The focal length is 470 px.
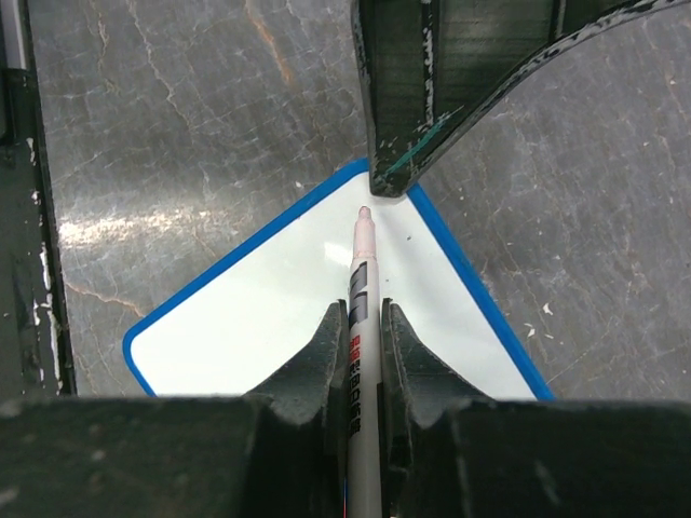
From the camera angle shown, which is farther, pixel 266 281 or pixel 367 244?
pixel 266 281

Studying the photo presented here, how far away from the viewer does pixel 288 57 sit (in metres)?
0.359

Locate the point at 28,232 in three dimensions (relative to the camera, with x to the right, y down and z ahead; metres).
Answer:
(-0.200, -0.017, 0.306)

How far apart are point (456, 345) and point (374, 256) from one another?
67 mm

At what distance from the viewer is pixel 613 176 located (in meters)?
0.414

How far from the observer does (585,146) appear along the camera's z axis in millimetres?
411

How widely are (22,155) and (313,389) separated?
318mm

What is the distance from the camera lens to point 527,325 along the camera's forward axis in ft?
1.231

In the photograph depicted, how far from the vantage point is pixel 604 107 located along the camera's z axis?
16.57 inches

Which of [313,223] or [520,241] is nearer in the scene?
[313,223]

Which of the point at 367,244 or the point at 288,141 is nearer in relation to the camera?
the point at 367,244

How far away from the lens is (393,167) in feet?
0.580

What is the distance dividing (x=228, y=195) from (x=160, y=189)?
4.5 cm

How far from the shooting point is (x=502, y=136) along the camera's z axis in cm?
39.2

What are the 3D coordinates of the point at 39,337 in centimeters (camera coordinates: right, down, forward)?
(-19.0, 4.9, 30.1)

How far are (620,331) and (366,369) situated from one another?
375 mm

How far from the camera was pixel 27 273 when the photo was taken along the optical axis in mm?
303
